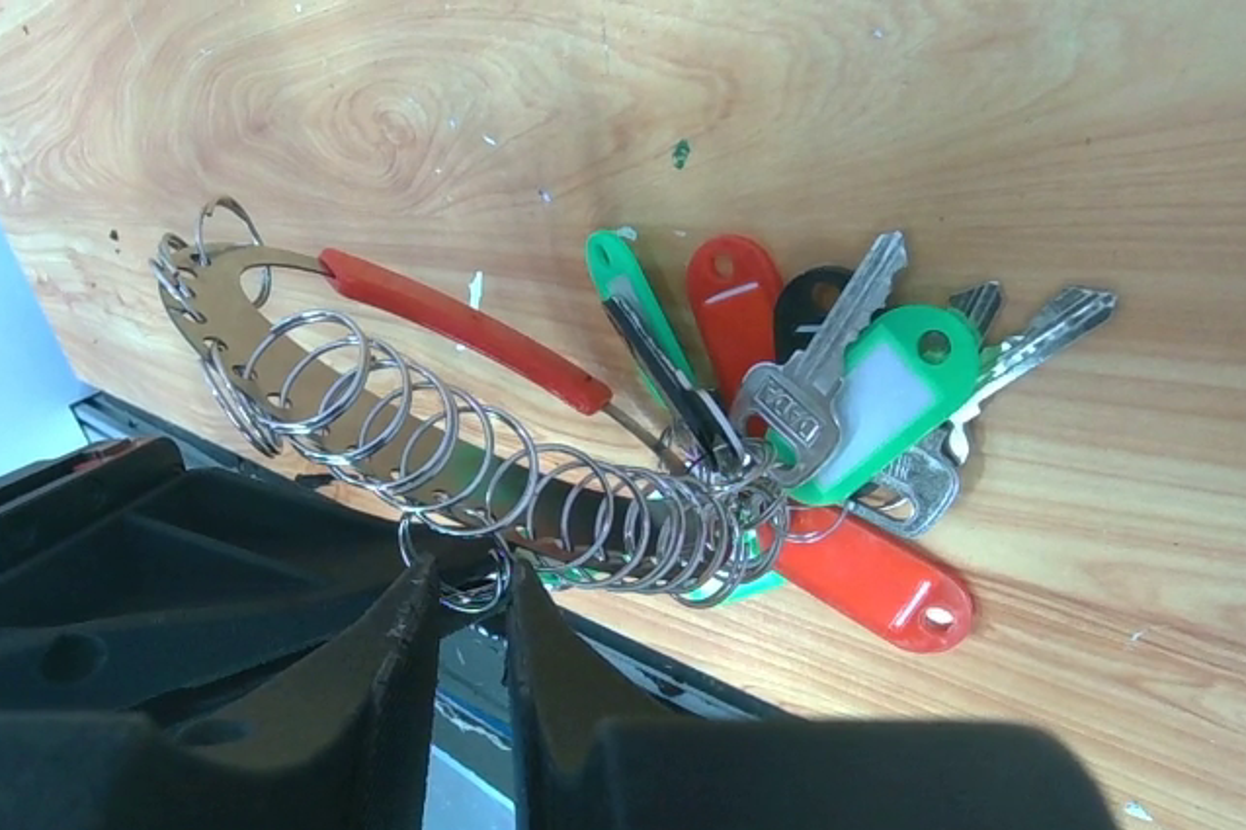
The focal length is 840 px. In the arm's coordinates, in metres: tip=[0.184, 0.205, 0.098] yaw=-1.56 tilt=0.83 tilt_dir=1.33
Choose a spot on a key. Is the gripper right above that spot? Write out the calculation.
Key: at (1075, 313)
Where the gripper would land: (556, 517)
Offset right in the picture ≈ 0.054 m
Offset up in the picture ≈ 0.043 m
Picture right, in the arm's axes = (cos(yaw), sin(yaw)) = (cos(-1.56), sin(-1.56)) = (0.011, -1.000)
Picture up, in the arm's axes = (-sin(yaw), cos(yaw)) = (1.000, 0.011)
Move = offset right * picture right + offset up * picture up = 0.054 * (0.011, -1.000) + 0.043 * (1.000, 0.011) = (0.044, -0.054) m
Goal = tip + move = (0.184, 0.205) + (0.044, -0.054) = (0.228, 0.151) m
Length of the move = sqrt(0.044^2 + (-0.054)^2) = 0.070 m
Lined up (within 0.02 m)? 0.070 >= 0.02, so no
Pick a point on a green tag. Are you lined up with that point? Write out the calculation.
Green tag: at (913, 356)
Where the gripper would land: (556, 517)
Offset right in the picture ≈ 0.035 m
Offset up in the picture ≈ 0.030 m
Picture right, in the arm's axes = (cos(yaw), sin(yaw)) = (cos(-1.56), sin(-1.56)) = (0.011, -1.000)
Picture up, in the arm's axes = (-sin(yaw), cos(yaw)) = (1.000, 0.011)
Move = offset right * picture right + offset up * picture up = 0.035 * (0.011, -1.000) + 0.030 * (1.000, 0.011) = (0.030, -0.035) m
Goal = tip + move = (0.184, 0.205) + (0.030, -0.035) = (0.214, 0.170) m
Length of the move = sqrt(0.030^2 + (-0.035)^2) = 0.046 m
Lined up (within 0.02 m)? 0.046 >= 0.02, so no
